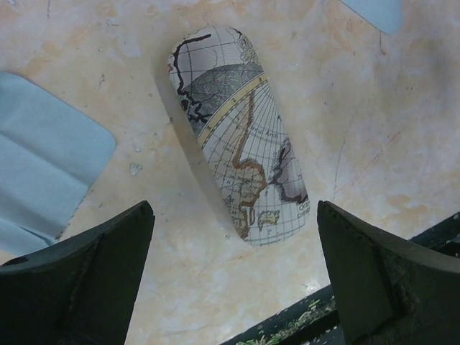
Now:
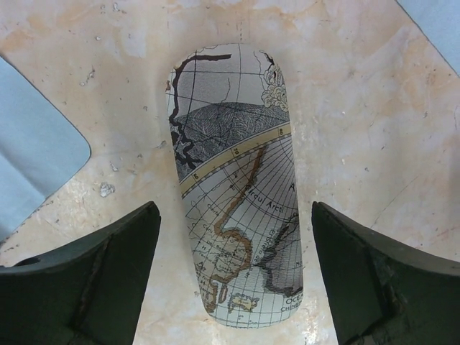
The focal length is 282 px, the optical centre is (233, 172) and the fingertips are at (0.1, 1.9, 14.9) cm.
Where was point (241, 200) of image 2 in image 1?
[246, 135]
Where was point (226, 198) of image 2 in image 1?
[235, 137]
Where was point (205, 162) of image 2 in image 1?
[214, 114]
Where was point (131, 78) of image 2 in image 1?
[134, 74]
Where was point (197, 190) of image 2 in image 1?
[212, 137]
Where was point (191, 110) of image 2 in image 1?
[193, 79]
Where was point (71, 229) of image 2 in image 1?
[113, 210]
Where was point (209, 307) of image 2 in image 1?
[244, 232]
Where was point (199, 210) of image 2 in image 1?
[218, 153]
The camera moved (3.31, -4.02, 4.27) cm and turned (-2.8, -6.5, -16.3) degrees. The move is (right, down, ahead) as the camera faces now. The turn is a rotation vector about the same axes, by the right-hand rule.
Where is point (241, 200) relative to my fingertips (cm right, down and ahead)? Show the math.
In image 1: (246, 135)
Lens distortion: small
Without the rotation = (246, 135) rotated by (2.8, 6.5, 16.3) degrees = (290, 130)
Parallax in y = 130 - 200 = -70 px
Pixels from centre = 130 - 172 = -42 px
Depth = (focal length * move down - pixels from centre * move ahead) / parallax = (282 * (-4.02) - (-42) * 4.27) / (-70) = (-1133.64 - (-179.34)) / (-70) = -954.3 / (-70) = 13.6 cm
Right of the camera = (x - centre x) * depth / focal length = (241 - 233) * 13.6 / 282 = 0.4 cm
Down from the camera = (y - centre y) * depth / focal length = (200 - 172) * 13.6 / 282 = 1.4 cm
From the fingertips = (right, down, depth) - fingertips = (0.4, 1.4, 13.6) - (0.1, 1.9, 14.9) = (0.3, -0.5, -1.3) cm
Would closing now pinch that exact spot? maybe
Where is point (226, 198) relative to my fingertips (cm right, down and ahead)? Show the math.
In image 1: (235, 137)
Lens distortion: small
Without the rotation = (235, 137) rotated by (2.8, 6.5, 16.3) degrees = (279, 129)
Parallax in y = 129 - 198 = -69 px
Pixels from centre = 129 - 172 = -43 px
Depth = (focal length * move down - pixels from centre * move ahead) / parallax = (282 * (-4.02) - (-43) * 4.27) / (-69) = (-1133.64 - (-183.61)) / (-69) = -950.03 / (-69) = 13.8 cm
Right of the camera = (x - centre x) * depth / focal length = (226 - 233) * 13.8 / 282 = -0.3 cm
Down from the camera = (y - centre y) * depth / focal length = (198 - 172) * 13.8 / 282 = 1.3 cm
From the fingertips = (right, down, depth) - fingertips = (-0.3, 1.3, 13.8) - (0.1, 1.9, 14.9) = (-0.4, -0.6, -1.1) cm
Would closing now pinch that exact spot? maybe
